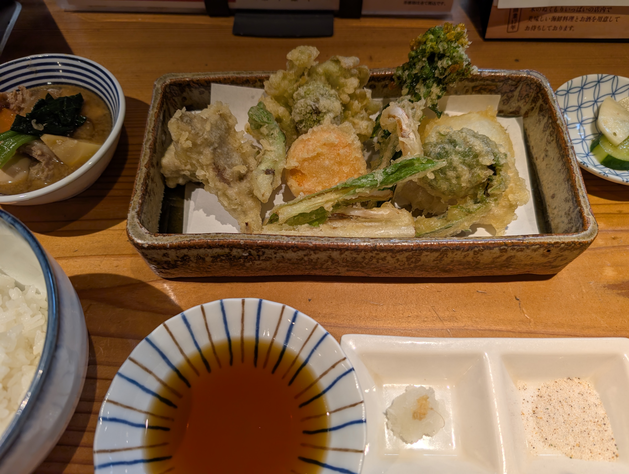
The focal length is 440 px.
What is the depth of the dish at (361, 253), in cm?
26.0
